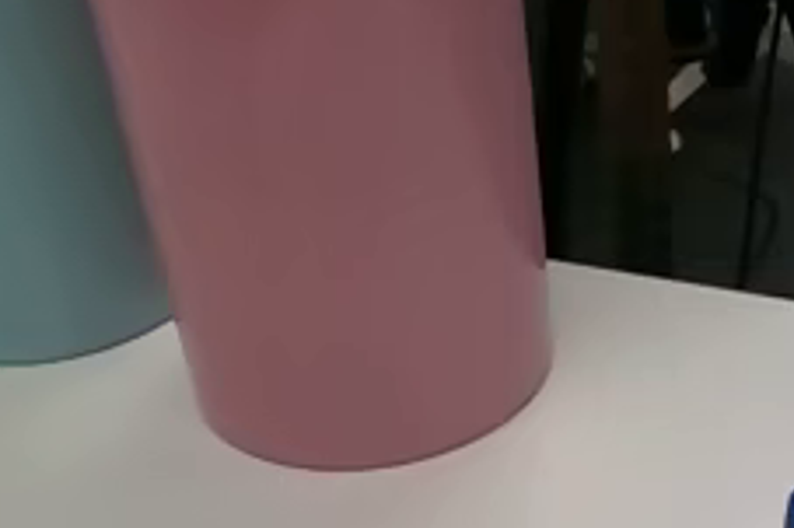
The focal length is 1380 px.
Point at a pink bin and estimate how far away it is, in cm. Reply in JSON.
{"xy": [316, 61], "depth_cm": 43.7}
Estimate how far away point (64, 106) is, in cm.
57.4
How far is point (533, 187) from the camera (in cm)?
51.7
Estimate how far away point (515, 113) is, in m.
0.491
